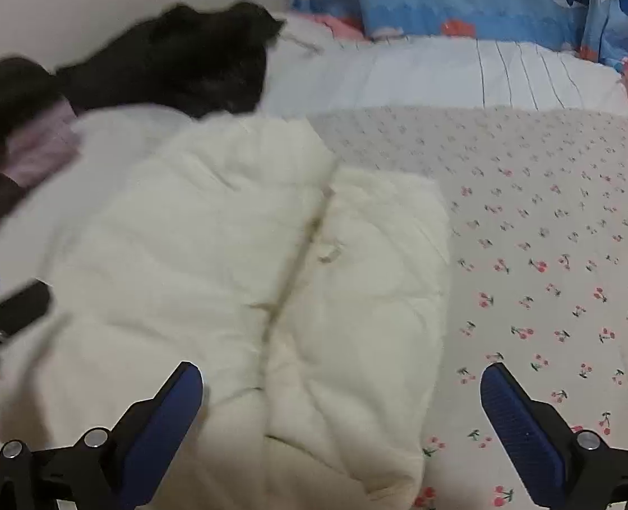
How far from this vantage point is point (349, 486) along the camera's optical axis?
0.331 ft

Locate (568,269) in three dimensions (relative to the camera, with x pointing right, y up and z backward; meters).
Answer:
(0.207, -0.010, -0.226)

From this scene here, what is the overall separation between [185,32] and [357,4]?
49.6 cm

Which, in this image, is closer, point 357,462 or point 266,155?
point 357,462

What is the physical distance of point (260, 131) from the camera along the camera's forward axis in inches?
10.00

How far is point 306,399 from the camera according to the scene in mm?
138

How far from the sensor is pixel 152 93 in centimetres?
59.2

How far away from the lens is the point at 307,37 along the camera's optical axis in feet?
2.48

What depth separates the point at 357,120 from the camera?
21.25 inches

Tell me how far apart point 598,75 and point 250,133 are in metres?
0.78

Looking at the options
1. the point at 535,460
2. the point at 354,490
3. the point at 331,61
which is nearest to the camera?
the point at 535,460

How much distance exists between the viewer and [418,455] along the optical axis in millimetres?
114

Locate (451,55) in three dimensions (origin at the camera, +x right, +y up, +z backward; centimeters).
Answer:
(30.2, 45.8, -64.6)

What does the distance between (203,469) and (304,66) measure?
79.8cm

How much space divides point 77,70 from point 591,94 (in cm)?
110.0

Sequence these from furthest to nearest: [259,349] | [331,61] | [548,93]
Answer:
[331,61] → [548,93] → [259,349]

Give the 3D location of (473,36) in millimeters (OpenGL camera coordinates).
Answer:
(411, 593, -718)

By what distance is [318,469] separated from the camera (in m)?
0.11

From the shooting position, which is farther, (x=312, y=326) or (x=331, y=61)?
(x=331, y=61)

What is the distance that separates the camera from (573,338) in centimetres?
18.6

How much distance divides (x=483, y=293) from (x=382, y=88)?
50.9 centimetres

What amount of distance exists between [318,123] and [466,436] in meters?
0.52

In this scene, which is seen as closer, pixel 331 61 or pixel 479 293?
pixel 479 293
